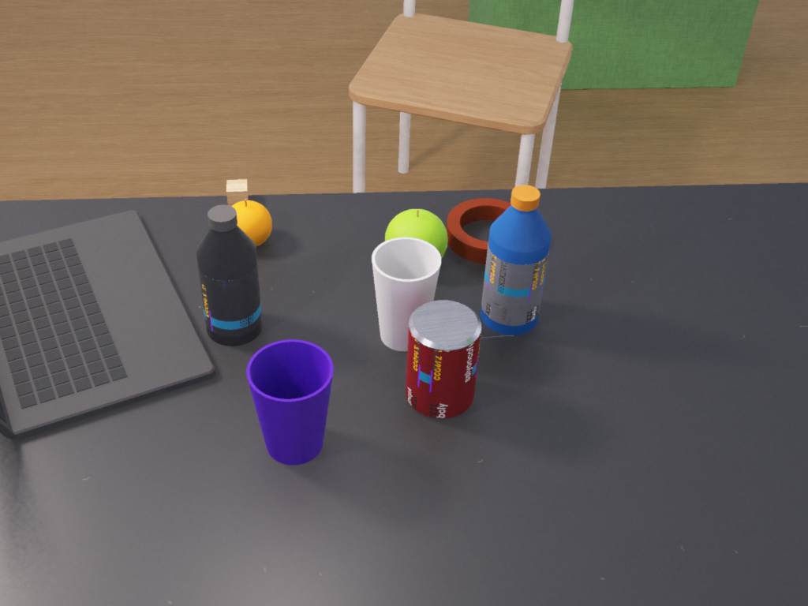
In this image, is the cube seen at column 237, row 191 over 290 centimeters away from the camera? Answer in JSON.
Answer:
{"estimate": false}
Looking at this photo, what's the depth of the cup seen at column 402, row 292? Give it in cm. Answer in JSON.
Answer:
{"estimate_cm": 107.7}
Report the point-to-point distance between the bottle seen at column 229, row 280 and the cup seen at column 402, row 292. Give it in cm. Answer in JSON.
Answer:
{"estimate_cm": 18.6}
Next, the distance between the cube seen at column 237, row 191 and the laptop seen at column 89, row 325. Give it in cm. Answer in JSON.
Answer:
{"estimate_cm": 28.2}
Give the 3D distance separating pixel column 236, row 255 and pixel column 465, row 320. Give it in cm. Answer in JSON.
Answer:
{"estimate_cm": 25.3}
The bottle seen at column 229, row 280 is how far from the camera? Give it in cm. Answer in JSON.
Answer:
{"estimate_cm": 108.2}
